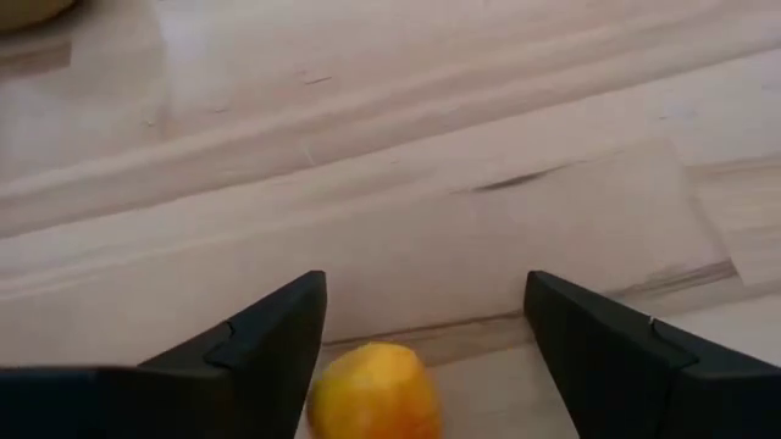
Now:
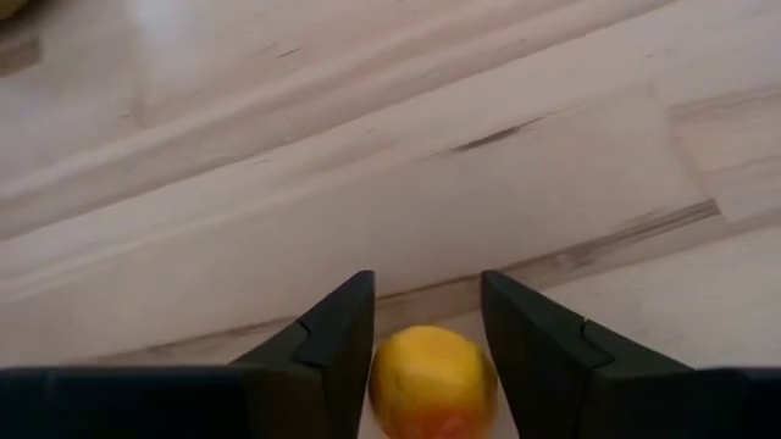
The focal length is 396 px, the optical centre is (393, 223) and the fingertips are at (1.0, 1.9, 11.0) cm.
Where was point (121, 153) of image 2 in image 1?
[138, 161]
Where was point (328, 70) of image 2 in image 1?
[356, 101]
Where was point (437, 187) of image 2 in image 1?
[454, 225]
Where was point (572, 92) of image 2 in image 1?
[593, 144]
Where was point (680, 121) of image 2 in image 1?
[697, 182]
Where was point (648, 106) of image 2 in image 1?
[667, 165]
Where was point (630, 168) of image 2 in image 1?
[648, 224]
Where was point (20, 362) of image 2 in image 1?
out of view
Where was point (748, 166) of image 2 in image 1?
[764, 231]
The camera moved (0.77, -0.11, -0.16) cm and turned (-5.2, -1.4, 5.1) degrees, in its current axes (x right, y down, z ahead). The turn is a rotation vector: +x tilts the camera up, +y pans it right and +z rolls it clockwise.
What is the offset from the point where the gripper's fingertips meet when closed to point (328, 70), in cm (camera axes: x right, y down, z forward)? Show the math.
Match in image 1: (356, 101)
Lens distortion: small
Without the rotation = (356, 101) rotated by (5.2, 1.4, -5.1) degrees = (352, 64)
Shift in x = 352 − 328 = 24 px
Pixels from centre = 352 − 393 = -41 px
Depth = (focal length × move right − pixels from centre × move ahead) ÷ shift = (396 × 0.77 − (-41) × (-0.16)) ÷ 24 = (304.92 − 6.56) ÷ 24 = 298.36 ÷ 24 = 12.4 cm
Right of the camera = (x − centre x) × depth ÷ focal length = (328 − 393) × 12.4 ÷ 396 = -2.0 cm
Down from the camera = (y − centre y) × depth ÷ focal length = (70 − 223) × 12.4 ÷ 396 = -4.8 cm
Offset = (right, down, depth) − fingertips = (-2.0, -4.8, 12.4) − (1.0, 1.9, 11.0) = (-3.0, -6.7, 1.4) cm
If I closed now, would that point be between the fingertips? no
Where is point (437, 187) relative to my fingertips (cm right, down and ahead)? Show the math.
Match in image 1: (454, 225)
Lens distortion: small
Without the rotation = (454, 225) rotated by (5.2, 1.4, -5.1) degrees = (463, 183)
Shift in x = 463 − 437 = 26 px
Pixels from centre = 463 − 393 = 70 px
Depth = (focal length × move right − pixels from centre × move ahead) ÷ shift = (396 × 0.77 − 70 × (-0.16)) ÷ 26 = (304.92 − (-11.2)) ÷ 26 = 316.12 ÷ 26 = 12.2 cm
Right of the camera = (x − centre x) × depth ÷ focal length = (437 − 393) × 12.2 ÷ 396 = 1.4 cm
Down from the camera = (y − centre y) × depth ÷ focal length = (187 − 223) × 12.2 ÷ 396 = -1.1 cm
Offset = (right, down, depth) − fingertips = (1.4, -1.1, 12.2) − (1.0, 1.9, 11.0) = (0.4, -3.0, 1.2) cm
If I closed now, would that point be between the fingertips? no
